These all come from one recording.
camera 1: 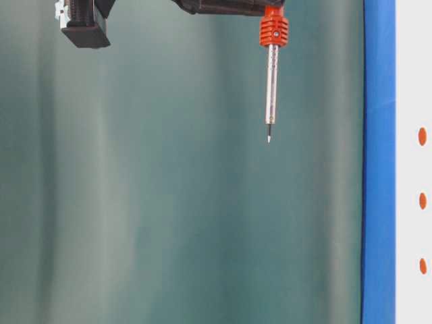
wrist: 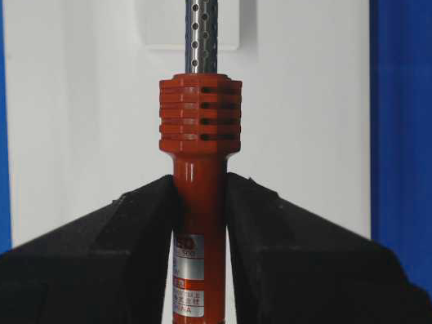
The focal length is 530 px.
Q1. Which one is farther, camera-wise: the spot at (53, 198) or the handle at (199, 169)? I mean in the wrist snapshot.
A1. The spot at (53, 198) sits farther back.

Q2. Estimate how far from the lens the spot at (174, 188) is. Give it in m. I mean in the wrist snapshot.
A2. Around 0.152 meters.

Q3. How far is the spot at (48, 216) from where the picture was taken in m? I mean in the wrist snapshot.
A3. 0.317 meters or so.

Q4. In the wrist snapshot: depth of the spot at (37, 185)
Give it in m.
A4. That's 0.316 meters.

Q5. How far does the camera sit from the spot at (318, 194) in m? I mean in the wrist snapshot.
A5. That's 0.332 meters.

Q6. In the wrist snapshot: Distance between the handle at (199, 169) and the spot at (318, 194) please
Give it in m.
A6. I get 0.196 meters.

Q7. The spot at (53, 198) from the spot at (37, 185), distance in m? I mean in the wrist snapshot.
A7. They're about 0.013 meters apart.

